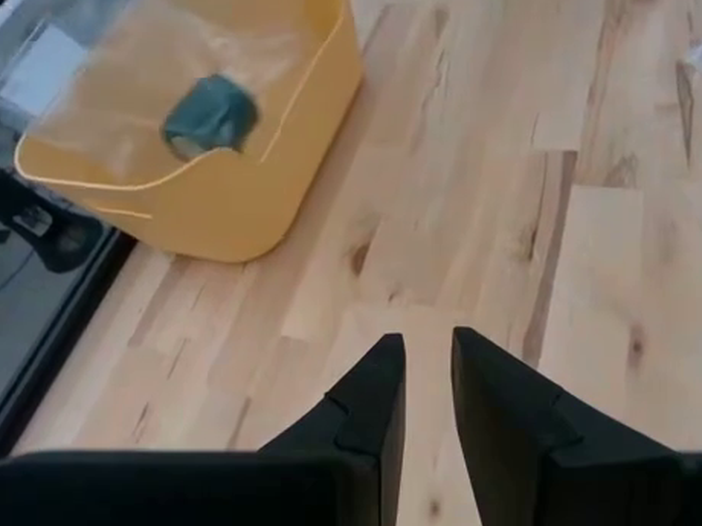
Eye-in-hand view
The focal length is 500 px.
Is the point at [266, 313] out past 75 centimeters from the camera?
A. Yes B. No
B
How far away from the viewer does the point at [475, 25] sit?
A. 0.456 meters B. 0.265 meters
A
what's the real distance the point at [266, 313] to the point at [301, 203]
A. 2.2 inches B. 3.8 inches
B
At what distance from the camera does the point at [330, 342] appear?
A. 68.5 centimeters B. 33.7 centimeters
B
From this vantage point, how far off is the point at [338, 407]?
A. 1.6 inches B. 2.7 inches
B
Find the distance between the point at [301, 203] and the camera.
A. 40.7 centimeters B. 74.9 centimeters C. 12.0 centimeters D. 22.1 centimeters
A
